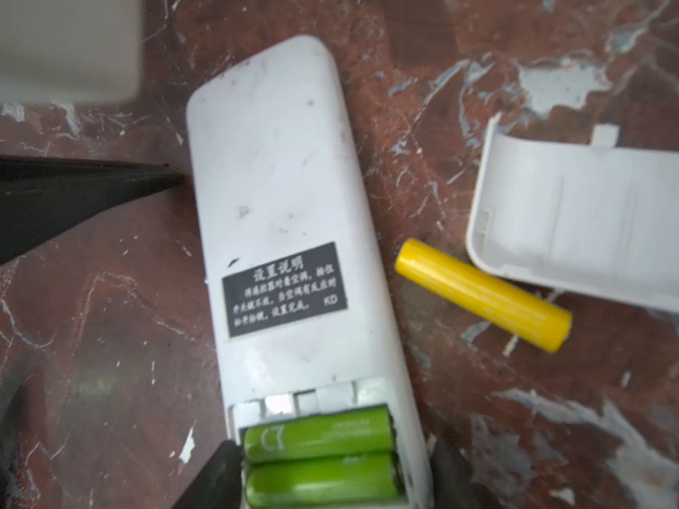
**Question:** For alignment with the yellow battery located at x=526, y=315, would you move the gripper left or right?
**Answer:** right

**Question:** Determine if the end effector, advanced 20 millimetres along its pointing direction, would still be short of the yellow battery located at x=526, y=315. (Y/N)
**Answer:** N.

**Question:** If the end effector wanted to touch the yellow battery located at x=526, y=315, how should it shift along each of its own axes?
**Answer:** Right: 48 millimetres; up: 36 millimetres; forward: 9 millimetres.

